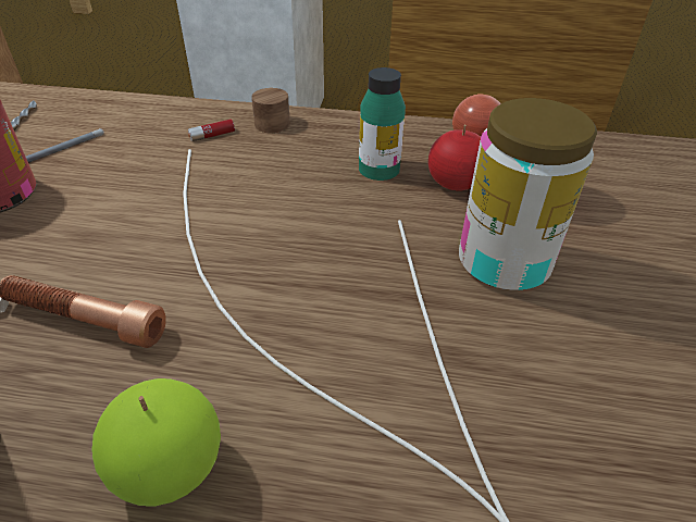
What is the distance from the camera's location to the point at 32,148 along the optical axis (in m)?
0.600

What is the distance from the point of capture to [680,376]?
0.387m

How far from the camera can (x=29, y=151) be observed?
59.5cm

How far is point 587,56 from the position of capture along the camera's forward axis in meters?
1.958

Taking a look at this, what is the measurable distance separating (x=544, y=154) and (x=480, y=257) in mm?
103

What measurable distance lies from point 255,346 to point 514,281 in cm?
20.7

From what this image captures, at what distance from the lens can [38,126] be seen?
636 mm

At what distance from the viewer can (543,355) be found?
0.400 m

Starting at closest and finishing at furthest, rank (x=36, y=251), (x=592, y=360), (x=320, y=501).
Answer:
(x=320, y=501), (x=592, y=360), (x=36, y=251)

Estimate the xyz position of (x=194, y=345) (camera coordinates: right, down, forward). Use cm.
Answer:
(-11.3, 6.2, 40.2)

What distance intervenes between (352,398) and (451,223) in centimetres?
21.3

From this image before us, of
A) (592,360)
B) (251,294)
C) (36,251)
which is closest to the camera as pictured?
(592,360)

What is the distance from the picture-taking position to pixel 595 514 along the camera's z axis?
0.315m

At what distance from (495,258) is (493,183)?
0.210 feet

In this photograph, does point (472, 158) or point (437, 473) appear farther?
point (472, 158)

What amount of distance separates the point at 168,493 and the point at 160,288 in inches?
7.66

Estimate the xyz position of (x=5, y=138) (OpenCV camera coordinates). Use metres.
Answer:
(-0.305, -0.109, 0.490)

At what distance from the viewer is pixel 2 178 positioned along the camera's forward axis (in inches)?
19.58

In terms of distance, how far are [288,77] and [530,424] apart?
5.605 feet

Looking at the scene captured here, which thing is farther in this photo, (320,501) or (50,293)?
(50,293)

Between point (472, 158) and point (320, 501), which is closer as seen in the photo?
point (320, 501)

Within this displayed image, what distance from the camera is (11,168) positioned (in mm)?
501

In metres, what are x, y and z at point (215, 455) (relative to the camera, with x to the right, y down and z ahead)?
(-0.074, 0.109, 0.309)
